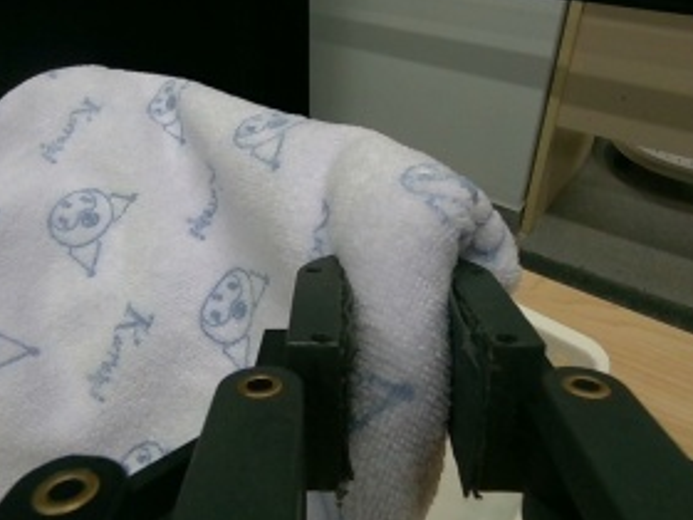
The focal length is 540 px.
Give me the range from the camera to the point at (134,246).
Options: 147 mm | 275 mm
147 mm

What depth does the camera see the point at (662,310) at?
Options: 6410 mm | 1235 mm | 2139 mm | 3703 mm
1235 mm

Which of the two, the point at (679,300) or the point at (647,352), is further from the camera?
Options: the point at (647,352) | the point at (679,300)
the point at (679,300)

Which of the point at (652,256) and the point at (622,58) is the camera farther from?
Options: the point at (652,256) | the point at (622,58)
the point at (652,256)

From the camera, how far is the point at (585,345)?
Options: 434 mm | 270 mm | 697 mm
270 mm

